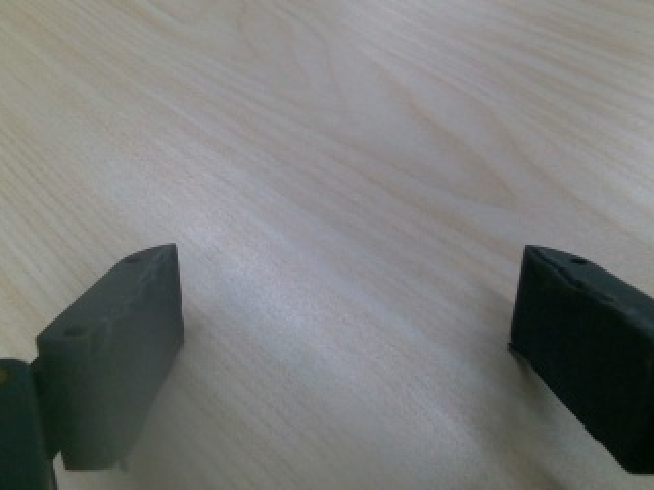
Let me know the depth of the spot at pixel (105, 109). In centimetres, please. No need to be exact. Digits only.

14

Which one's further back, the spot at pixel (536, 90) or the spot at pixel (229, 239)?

spot at pixel (536, 90)

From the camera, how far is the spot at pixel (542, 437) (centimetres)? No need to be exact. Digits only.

9

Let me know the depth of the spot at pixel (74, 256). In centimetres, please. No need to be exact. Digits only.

11

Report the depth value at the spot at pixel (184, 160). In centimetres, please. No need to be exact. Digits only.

13

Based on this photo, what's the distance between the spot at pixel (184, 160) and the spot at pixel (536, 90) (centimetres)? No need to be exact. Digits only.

11

